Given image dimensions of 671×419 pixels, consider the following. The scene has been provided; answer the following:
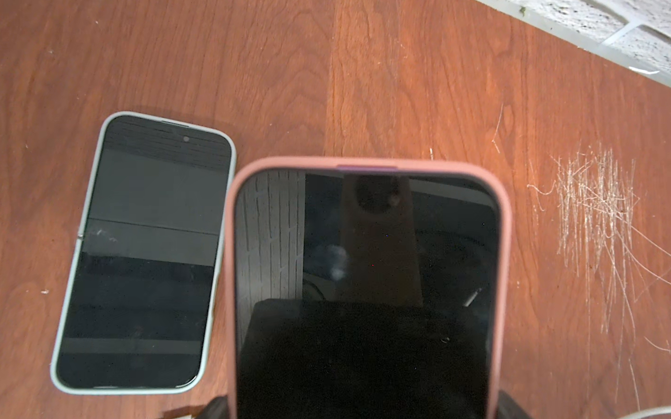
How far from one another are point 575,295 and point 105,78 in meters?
0.407

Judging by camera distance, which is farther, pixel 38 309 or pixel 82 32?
pixel 82 32

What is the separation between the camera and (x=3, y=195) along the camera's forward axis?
191mm

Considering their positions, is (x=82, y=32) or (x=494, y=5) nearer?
(x=82, y=32)

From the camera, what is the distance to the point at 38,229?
19.2 centimetres

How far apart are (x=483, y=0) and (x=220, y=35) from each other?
0.269 meters

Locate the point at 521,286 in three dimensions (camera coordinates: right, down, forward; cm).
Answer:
(16.6, 6.4, 26.3)

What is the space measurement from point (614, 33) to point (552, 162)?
20.5cm

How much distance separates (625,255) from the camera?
0.985ft

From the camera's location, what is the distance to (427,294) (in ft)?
0.258

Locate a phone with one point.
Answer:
(366, 325)

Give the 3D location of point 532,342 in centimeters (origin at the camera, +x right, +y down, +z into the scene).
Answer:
(17.3, 10.9, 25.6)

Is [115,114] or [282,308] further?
[115,114]

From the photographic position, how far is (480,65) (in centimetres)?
29.3

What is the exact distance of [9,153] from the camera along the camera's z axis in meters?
0.195

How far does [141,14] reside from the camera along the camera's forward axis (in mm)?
225

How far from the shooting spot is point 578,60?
33.1cm

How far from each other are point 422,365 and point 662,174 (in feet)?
1.484
